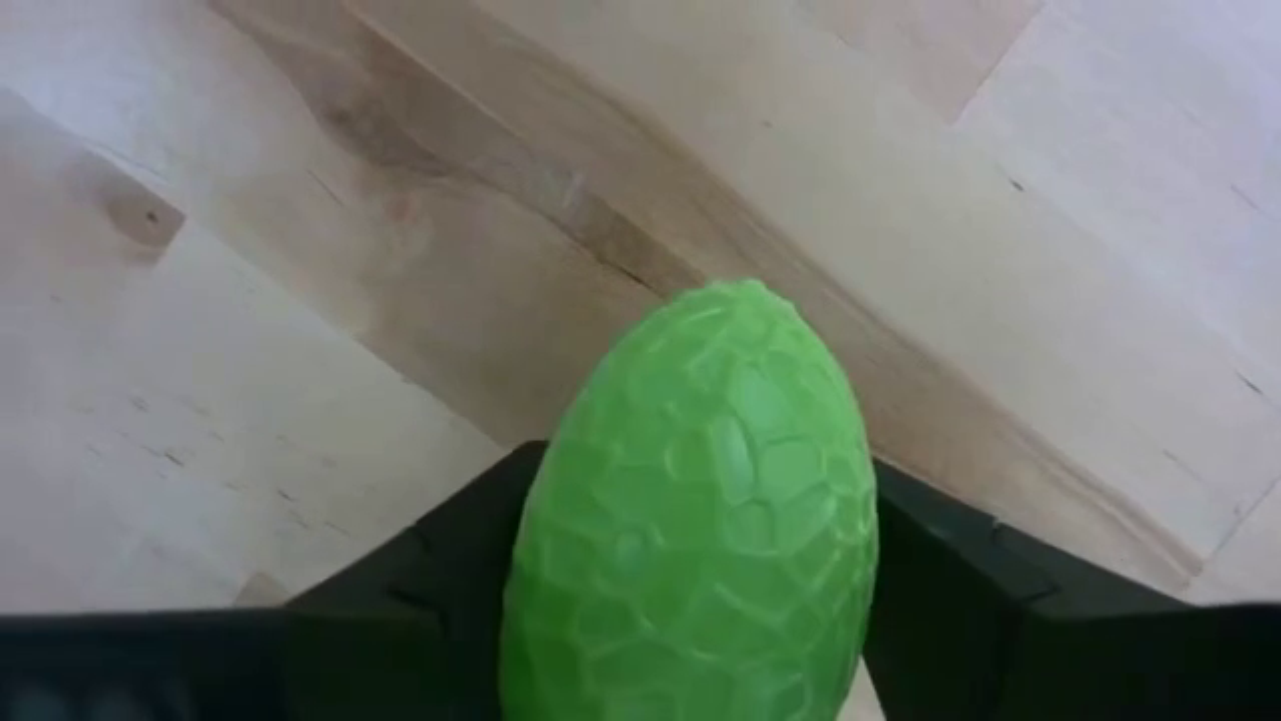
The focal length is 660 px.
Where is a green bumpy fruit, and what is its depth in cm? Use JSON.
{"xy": [695, 557], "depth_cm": 6.6}
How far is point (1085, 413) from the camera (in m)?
0.113
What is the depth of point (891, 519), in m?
0.082
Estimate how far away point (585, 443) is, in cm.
7.4
